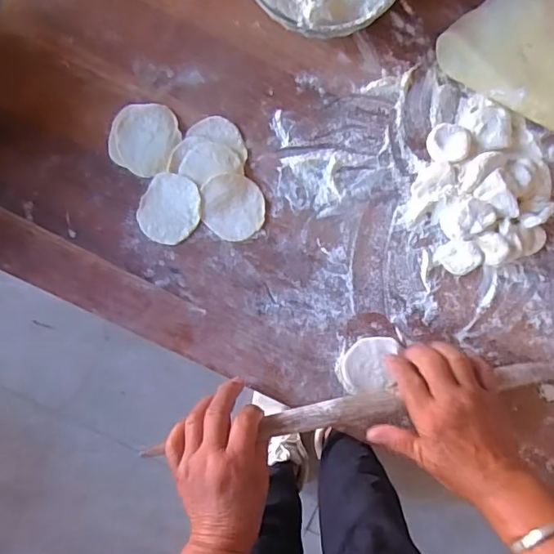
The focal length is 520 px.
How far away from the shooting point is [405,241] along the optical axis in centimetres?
49.4

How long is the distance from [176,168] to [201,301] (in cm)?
13.0

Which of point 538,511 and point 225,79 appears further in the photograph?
point 225,79

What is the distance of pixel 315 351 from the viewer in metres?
0.505

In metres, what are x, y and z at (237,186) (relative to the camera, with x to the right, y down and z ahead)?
(-0.038, -0.086, 0.490)

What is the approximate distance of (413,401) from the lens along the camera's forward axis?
450 mm

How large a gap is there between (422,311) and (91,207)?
0.340 metres

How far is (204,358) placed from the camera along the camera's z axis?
510 millimetres

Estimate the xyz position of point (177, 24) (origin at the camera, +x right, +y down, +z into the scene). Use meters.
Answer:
(-0.094, -0.239, 0.490)

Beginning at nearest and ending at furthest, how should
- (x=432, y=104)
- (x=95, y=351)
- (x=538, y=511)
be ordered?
1. (x=538, y=511)
2. (x=432, y=104)
3. (x=95, y=351)

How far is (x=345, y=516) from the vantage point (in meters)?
0.694

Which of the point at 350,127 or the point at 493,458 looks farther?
the point at 350,127

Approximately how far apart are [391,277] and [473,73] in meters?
0.198

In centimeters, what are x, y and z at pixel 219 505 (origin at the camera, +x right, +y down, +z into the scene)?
(-4.8, 18.9, 42.6)

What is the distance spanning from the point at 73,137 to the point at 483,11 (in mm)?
394

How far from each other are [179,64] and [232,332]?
0.264m

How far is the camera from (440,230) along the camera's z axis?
0.489 m

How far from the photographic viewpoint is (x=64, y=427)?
1.152 meters

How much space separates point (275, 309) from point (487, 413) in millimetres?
209

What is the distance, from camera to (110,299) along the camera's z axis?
20.11 inches

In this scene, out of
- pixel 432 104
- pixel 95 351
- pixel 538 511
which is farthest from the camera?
pixel 95 351

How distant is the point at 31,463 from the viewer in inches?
45.85

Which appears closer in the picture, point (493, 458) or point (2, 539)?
point (493, 458)
